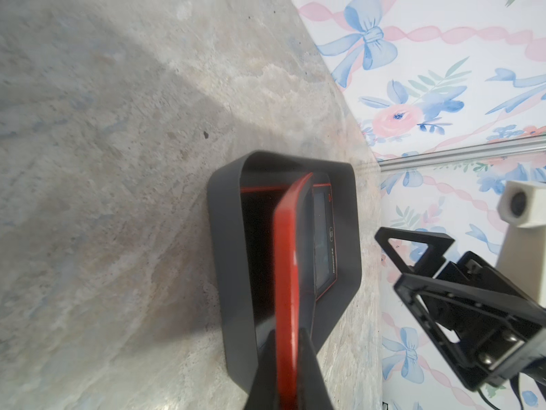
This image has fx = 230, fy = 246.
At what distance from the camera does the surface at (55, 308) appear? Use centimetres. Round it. Depth: 11 cm.
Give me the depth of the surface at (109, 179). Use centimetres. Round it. 13 cm from the camera.
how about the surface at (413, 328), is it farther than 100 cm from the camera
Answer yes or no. No.
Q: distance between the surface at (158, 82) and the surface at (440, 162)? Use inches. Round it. 32 in
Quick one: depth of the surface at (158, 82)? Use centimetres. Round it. 15 cm from the camera.
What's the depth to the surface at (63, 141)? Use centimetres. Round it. I'd estimate 11 cm.
